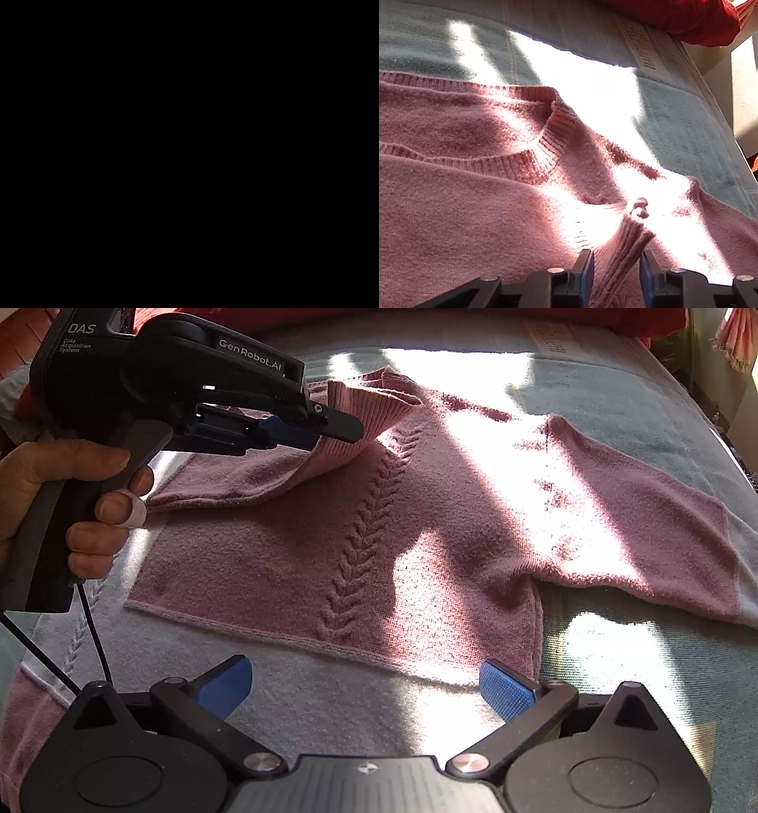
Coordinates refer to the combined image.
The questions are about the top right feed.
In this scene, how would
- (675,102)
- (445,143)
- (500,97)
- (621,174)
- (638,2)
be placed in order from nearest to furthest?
(445,143), (500,97), (621,174), (675,102), (638,2)

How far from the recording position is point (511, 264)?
167 millimetres

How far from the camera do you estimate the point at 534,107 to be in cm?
25.0

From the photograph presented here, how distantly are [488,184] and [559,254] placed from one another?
0.206 ft

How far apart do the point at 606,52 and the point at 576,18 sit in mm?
72

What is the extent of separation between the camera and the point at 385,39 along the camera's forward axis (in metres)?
0.220

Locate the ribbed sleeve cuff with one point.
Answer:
(625, 236)

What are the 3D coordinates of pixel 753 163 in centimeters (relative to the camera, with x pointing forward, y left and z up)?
(96.1, -65.9, -2.2)

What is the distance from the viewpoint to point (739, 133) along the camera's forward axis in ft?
4.694

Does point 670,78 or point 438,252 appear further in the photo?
point 670,78

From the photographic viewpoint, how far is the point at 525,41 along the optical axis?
0.315m

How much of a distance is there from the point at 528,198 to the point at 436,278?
0.081 metres

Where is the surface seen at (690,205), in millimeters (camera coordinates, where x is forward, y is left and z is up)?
(290, -122, -50)

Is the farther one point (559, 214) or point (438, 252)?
point (559, 214)

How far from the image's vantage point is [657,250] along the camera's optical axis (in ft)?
0.777

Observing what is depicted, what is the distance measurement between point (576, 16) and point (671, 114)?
0.200 metres

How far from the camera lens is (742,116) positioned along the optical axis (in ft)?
4.664

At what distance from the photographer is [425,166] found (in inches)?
6.75
